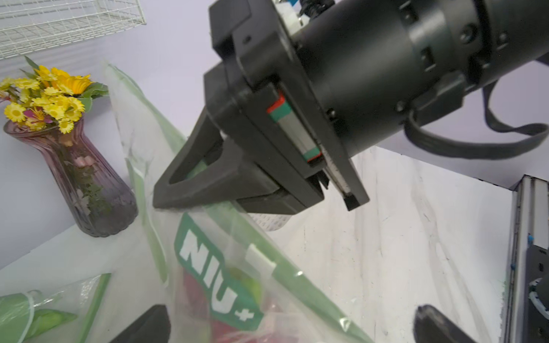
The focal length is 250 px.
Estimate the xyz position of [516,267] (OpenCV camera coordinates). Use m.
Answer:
(0.403, 0.149, 0.376)

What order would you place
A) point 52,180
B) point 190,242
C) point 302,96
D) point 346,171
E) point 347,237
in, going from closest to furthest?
point 302,96 → point 346,171 → point 190,242 → point 347,237 → point 52,180

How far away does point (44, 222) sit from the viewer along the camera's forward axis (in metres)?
0.513

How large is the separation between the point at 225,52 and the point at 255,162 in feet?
0.113

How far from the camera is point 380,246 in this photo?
43.3 centimetres

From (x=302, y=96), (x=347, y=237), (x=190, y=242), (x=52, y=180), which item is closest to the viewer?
(x=302, y=96)

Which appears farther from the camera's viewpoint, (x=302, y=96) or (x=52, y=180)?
(x=52, y=180)

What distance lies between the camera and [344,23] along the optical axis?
87 mm

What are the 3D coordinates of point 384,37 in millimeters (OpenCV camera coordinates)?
(37, -42, 81)

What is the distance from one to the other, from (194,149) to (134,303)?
374 mm

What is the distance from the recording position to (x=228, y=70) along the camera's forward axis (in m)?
0.075

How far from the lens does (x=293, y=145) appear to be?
85 millimetres

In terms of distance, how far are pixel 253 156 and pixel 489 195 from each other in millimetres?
631

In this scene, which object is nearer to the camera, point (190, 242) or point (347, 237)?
point (190, 242)

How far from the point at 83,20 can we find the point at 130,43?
79 millimetres

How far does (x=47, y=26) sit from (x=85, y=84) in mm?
108

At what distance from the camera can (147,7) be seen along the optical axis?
0.532m

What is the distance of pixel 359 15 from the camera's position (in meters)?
0.085

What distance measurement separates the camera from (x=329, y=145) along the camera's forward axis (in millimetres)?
89

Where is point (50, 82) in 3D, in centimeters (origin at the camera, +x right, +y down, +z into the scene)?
(-31.4, -11.7, 38.5)

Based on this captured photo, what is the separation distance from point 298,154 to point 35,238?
2.088ft

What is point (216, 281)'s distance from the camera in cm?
12.2

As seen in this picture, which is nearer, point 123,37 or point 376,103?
point 376,103
